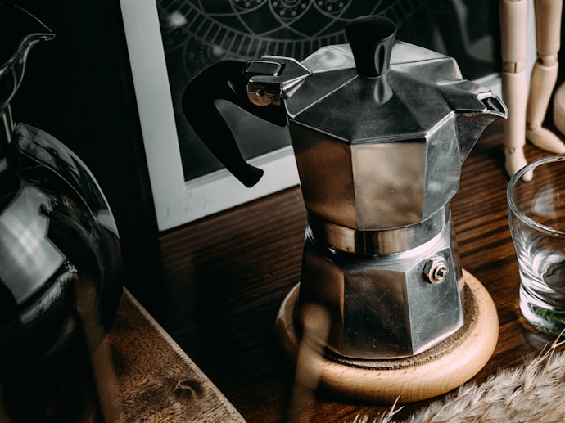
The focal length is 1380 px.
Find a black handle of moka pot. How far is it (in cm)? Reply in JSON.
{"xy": [215, 123], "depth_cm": 65.3}
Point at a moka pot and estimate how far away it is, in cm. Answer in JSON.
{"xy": [365, 177], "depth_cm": 60.1}
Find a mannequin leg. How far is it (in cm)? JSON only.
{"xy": [514, 77], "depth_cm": 75.6}
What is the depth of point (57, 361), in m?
0.595
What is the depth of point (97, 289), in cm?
60.6
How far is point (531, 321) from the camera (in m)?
0.696
